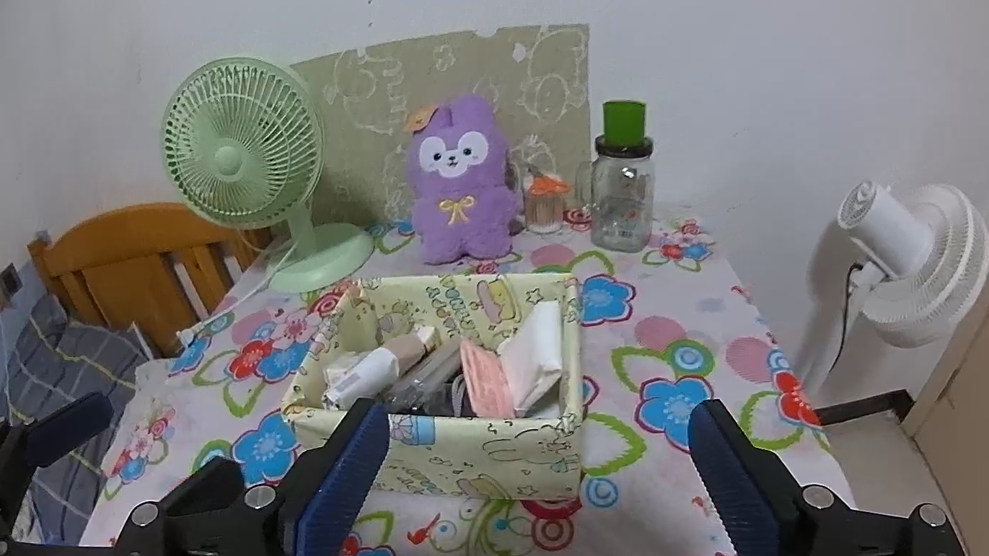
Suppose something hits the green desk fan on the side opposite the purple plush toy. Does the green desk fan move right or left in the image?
right
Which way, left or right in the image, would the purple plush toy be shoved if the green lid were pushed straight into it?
left
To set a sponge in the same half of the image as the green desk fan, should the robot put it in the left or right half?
left
